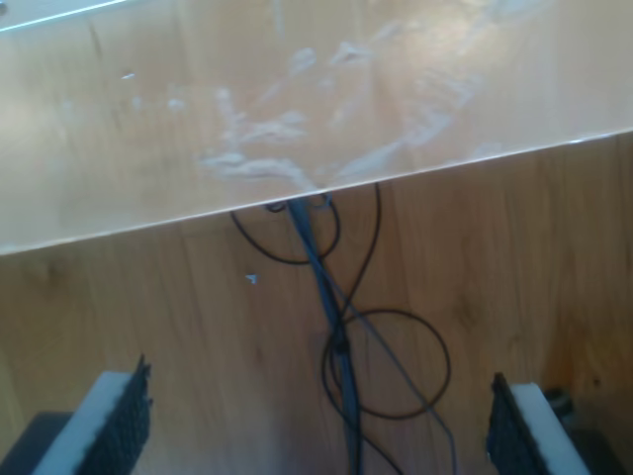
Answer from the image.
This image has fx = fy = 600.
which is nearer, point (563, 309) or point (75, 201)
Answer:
point (75, 201)
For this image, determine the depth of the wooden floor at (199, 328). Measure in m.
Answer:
0.401
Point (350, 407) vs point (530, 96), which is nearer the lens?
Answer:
point (530, 96)
